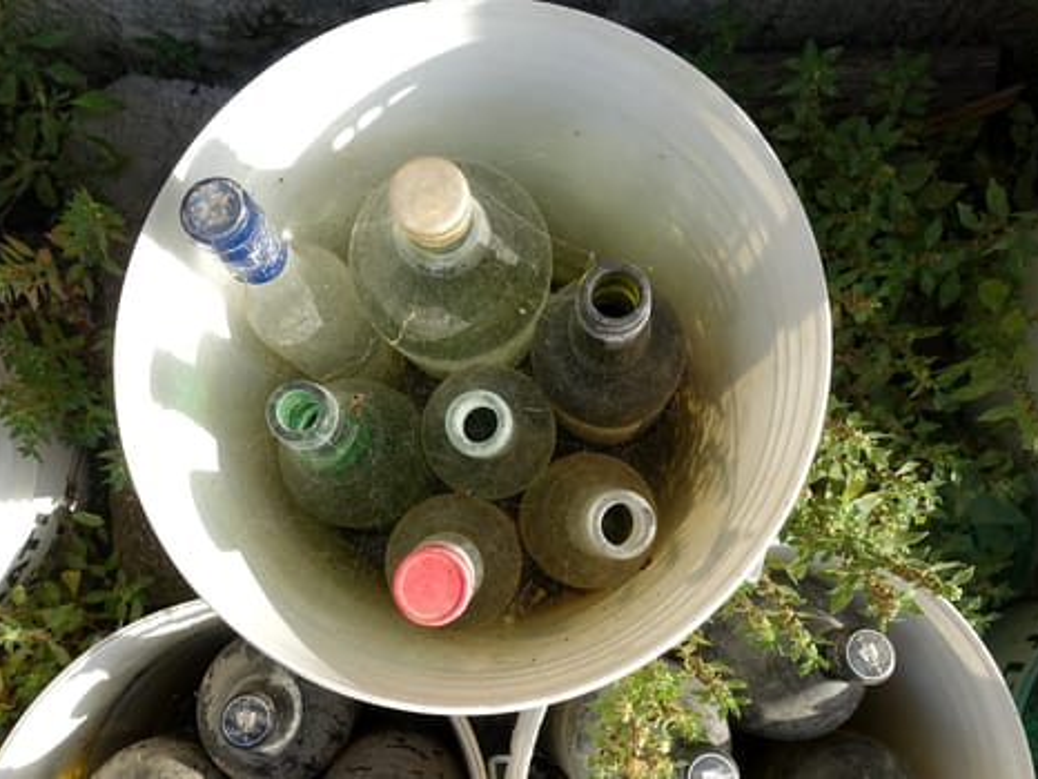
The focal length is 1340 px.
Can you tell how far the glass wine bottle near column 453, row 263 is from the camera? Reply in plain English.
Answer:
The depth of the glass wine bottle near column 453, row 263 is 606 mm.
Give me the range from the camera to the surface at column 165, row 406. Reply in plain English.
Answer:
In camera coordinates, the surface at column 165, row 406 has a depth of 615 mm.
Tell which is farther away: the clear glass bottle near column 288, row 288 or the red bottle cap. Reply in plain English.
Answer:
Of the clear glass bottle near column 288, row 288 and the red bottle cap, the one sitting further away is the clear glass bottle.
